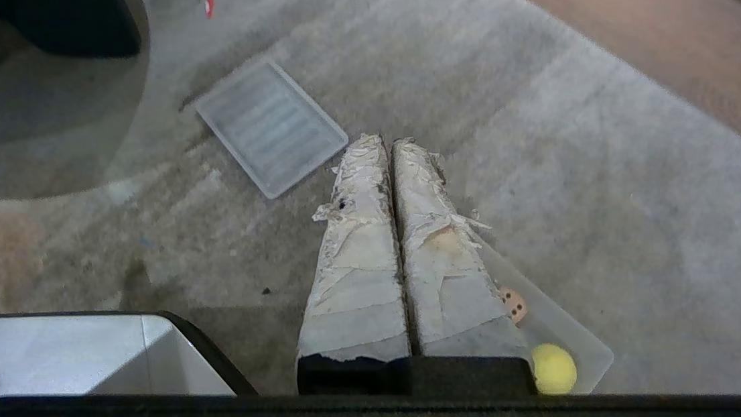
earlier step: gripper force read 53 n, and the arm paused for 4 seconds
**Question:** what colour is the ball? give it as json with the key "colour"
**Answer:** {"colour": "yellow"}

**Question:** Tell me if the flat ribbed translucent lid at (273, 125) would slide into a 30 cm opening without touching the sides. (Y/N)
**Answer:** Y

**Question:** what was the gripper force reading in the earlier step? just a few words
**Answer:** it was 53 n

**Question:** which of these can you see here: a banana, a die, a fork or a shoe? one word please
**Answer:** die

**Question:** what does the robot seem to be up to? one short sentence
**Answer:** it seems to be picking up or sorting small items around a clear plastic tray.

